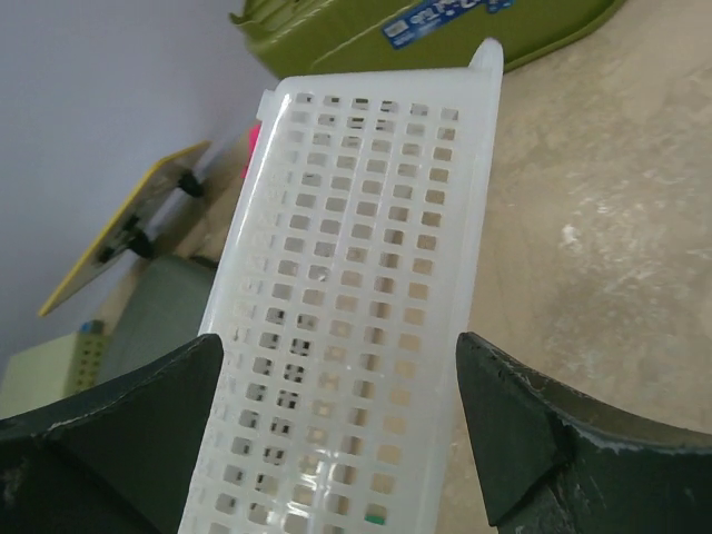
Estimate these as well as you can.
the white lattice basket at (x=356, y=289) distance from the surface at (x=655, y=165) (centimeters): 27.2
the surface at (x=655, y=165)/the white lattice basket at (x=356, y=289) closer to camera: white lattice basket at (x=356, y=289)
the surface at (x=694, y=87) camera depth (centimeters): 31.7
